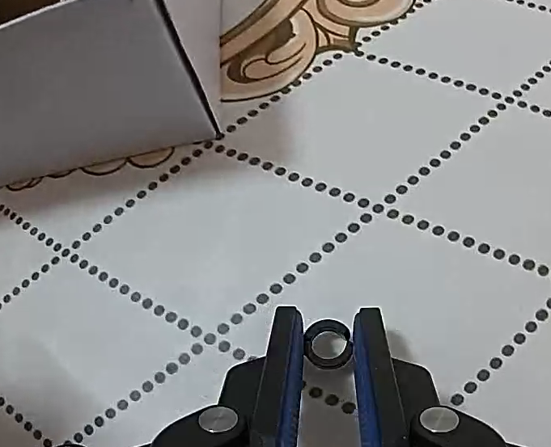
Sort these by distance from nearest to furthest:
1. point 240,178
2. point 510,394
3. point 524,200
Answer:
1. point 510,394
2. point 524,200
3. point 240,178

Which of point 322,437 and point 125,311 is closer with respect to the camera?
point 322,437

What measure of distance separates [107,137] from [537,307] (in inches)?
5.75

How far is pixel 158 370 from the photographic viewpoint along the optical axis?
0.453 ft

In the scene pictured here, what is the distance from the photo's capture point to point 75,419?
136mm

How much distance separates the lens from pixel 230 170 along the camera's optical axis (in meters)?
0.163

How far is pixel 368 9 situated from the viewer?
0.186 meters

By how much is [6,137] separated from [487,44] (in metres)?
0.179

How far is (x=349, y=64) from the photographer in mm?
174

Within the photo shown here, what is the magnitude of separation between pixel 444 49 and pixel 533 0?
5.4cm

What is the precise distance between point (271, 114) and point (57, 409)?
12.2 centimetres

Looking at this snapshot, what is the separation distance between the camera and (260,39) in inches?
7.43

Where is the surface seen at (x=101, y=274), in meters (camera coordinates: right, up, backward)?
(-0.057, -0.017, -0.156)

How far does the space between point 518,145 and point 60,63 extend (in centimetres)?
14.3

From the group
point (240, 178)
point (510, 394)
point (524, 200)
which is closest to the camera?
point (510, 394)

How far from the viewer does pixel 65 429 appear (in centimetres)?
13.5

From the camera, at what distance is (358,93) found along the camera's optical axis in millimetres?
168

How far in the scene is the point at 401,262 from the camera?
138mm

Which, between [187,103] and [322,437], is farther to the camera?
[187,103]

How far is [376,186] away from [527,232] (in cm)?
4.8

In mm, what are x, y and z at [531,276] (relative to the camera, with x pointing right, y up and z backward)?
(72, -16, -128)

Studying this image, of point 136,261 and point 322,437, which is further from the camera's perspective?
point 136,261

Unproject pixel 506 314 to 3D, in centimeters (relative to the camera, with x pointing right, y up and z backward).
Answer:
(6.3, -2.6, -12.5)
